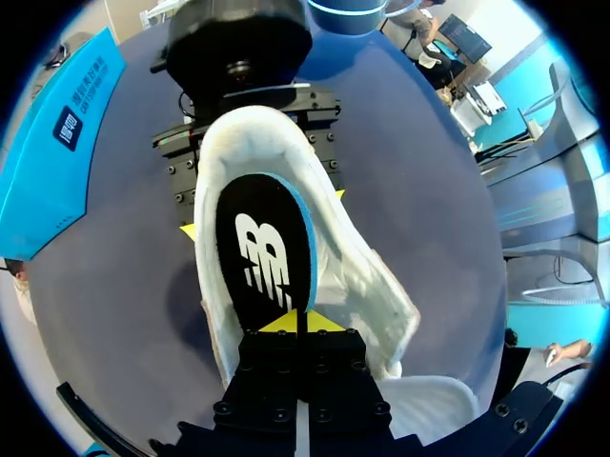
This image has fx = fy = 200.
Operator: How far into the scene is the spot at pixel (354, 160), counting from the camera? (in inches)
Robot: 8.3 in
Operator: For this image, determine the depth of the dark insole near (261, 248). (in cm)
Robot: 10.3 cm
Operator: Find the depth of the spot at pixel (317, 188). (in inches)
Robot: 3.9 in
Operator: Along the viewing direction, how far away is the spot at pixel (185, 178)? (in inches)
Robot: 4.5 in
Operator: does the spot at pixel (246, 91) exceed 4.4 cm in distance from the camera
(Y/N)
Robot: Y
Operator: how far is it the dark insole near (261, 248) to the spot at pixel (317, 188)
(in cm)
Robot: 4.2 cm
